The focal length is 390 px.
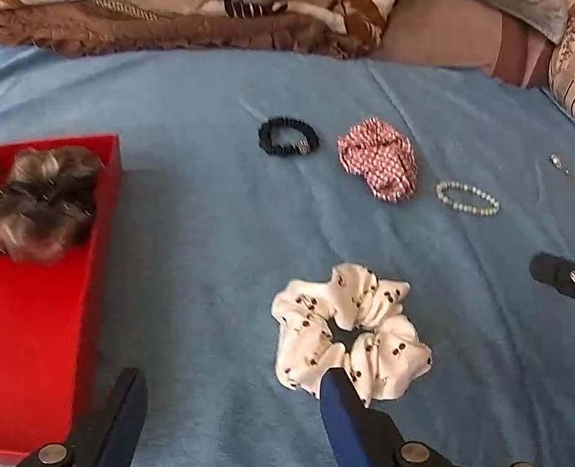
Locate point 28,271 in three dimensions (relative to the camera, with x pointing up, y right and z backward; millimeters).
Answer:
(-22, -168, -213)

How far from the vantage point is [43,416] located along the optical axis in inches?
6.23

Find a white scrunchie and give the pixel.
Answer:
[350, 332]

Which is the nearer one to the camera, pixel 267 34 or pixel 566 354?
pixel 566 354

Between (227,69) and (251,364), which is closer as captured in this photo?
(251,364)

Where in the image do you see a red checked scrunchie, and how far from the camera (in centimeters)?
(379, 158), 31.1 centimeters

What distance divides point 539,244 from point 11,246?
1.403ft

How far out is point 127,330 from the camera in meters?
0.21

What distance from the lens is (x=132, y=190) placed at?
28.4 centimetres

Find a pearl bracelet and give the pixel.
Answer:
[468,199]

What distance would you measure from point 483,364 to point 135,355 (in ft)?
0.73

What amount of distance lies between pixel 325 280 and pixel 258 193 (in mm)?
91

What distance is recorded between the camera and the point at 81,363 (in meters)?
0.16

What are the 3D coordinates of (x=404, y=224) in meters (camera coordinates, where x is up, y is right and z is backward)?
(0.009, 0.096, -0.311)

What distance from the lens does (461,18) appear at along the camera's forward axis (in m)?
0.56

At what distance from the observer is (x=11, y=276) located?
20.8cm

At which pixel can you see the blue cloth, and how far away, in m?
[188, 205], 0.283 m

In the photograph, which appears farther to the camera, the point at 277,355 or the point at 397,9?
the point at 397,9

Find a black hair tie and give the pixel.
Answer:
(290, 138)

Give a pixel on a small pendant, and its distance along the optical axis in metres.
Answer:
(556, 162), 0.449 metres

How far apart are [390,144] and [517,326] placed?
0.18m

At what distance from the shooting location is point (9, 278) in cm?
20.7

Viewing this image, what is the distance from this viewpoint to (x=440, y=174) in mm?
369
